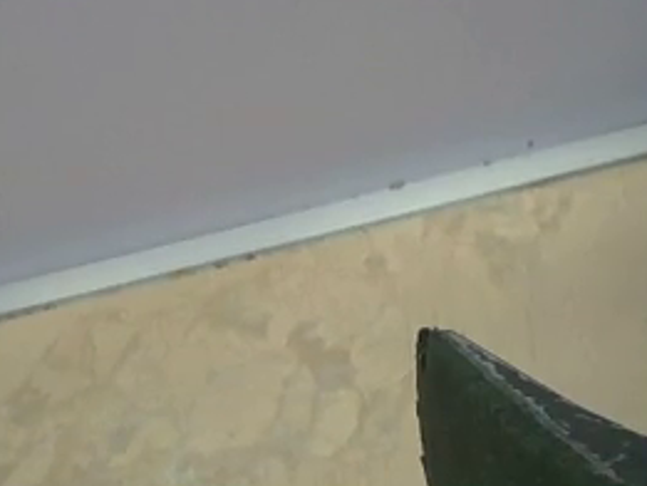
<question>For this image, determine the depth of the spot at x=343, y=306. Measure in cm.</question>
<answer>roughly 58.4 centimetres</answer>
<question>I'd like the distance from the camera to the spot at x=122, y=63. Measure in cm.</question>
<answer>roughly 49.8 centimetres</answer>
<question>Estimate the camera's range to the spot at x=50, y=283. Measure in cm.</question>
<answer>roughly 60.8 centimetres</answer>
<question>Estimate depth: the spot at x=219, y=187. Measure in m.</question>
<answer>roughly 0.601 metres</answer>
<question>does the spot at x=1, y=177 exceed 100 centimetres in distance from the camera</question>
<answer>no</answer>
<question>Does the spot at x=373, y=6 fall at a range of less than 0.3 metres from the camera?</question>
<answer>no</answer>
